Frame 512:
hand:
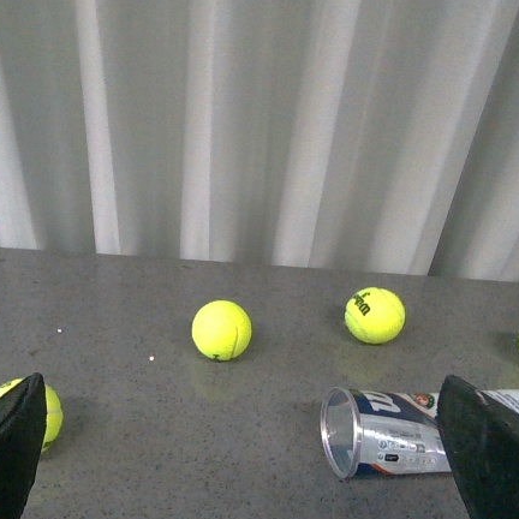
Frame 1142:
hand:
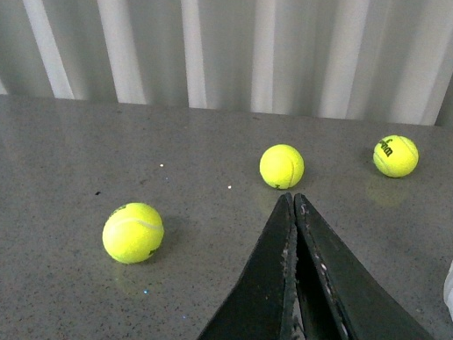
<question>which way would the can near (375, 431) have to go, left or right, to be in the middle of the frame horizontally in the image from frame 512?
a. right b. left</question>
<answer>b.</answer>
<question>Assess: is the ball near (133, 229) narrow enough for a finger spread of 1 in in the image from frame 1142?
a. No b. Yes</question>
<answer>a.</answer>
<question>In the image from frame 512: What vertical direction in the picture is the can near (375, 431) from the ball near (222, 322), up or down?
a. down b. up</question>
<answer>a.</answer>
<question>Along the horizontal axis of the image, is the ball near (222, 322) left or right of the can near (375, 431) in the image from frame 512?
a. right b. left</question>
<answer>b.</answer>
